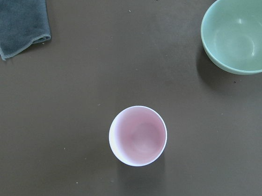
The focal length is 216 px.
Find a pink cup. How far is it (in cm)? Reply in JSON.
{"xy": [138, 135], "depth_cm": 35.7}
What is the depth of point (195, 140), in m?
0.347
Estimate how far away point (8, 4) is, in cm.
43.7
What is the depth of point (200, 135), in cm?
34.8
